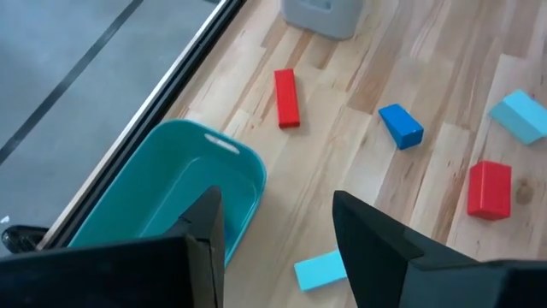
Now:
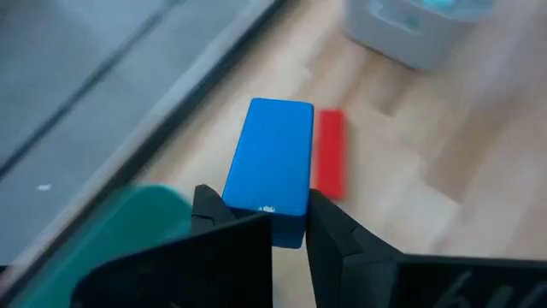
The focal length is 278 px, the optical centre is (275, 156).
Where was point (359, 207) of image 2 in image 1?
[312, 129]
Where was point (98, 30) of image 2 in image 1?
[43, 53]
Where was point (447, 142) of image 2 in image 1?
[361, 80]
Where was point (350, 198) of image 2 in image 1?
[306, 124]
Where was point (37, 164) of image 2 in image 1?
out of view
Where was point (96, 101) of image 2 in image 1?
[52, 123]
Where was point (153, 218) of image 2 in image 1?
[171, 153]
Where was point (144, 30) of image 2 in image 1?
[94, 49]
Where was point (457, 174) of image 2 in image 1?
[369, 98]
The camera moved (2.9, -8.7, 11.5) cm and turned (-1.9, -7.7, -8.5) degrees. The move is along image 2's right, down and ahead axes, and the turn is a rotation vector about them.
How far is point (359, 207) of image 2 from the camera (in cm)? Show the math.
Match in image 1: (312, 129)
Lens distortion: small
With the camera's turn undone = (312, 129) rotated by (1.9, 7.7, 8.5) degrees = (355, 128)
Parallax in y = 128 − 207 = -79 px
Pixels from centre = 128 − 156 = -28 px
Depth = (focal length × move down − pixels from centre × move ahead) / parallax = (278 × (-8.7) − (-28) × 11.5) / (-79) = (-2418.6 − (-322)) / (-79) = -2096.6 / (-79) = 26.5 cm
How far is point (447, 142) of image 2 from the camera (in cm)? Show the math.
Match in image 1: (361, 80)
Lens distortion: small
With the camera's turn undone = (361, 80) rotated by (1.9, 7.7, 8.5) degrees = (417, 83)
Parallax in y = 83 − 142 = -59 px
Pixels from centre = 83 − 156 = -73 px
Depth = (focal length × move down − pixels from centre × move ahead) / parallax = (278 × (-8.7) − (-73) × 11.5) / (-59) = (-2418.6 − (-839.5)) / (-59) = -1579.1 / (-59) = 26.8 cm
